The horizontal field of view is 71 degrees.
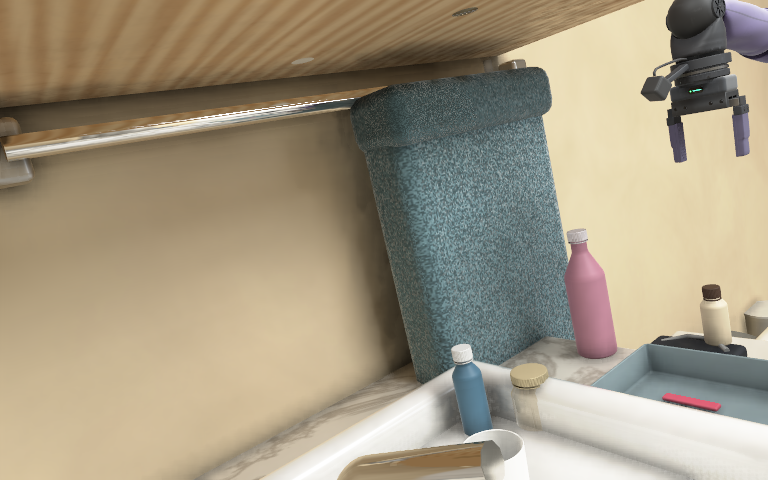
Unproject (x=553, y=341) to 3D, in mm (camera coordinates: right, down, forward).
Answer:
(324, 194, 1032)

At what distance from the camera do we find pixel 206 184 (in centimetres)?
84.8

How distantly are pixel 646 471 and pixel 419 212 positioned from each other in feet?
1.56

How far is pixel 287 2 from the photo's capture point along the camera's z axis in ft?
1.75

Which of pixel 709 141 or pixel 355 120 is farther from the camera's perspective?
pixel 709 141

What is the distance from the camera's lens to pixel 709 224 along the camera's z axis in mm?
1925

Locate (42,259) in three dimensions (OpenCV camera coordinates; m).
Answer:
(-0.453, 0.026, 0.716)

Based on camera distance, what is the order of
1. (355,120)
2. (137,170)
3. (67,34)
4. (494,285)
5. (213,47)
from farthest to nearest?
(494,285) → (355,120) → (137,170) → (213,47) → (67,34)

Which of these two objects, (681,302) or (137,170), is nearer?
(137,170)

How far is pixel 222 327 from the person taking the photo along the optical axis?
0.86 metres

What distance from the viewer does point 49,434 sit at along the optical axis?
0.72 meters

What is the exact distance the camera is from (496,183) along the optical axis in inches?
38.84

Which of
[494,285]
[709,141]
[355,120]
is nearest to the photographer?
[355,120]

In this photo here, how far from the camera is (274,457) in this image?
0.84m

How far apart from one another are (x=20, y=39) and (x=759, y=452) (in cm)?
77.8

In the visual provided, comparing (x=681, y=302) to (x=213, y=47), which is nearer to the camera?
(x=213, y=47)

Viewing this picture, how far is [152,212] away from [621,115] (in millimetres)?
1343

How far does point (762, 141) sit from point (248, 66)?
229.9cm

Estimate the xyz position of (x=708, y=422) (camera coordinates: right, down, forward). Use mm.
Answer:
(340, 191, 565)

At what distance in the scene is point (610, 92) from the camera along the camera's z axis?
5.090 ft

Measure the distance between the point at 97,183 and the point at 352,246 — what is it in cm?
43.6

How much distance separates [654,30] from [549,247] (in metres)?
1.07

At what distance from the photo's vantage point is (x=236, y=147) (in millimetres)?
879
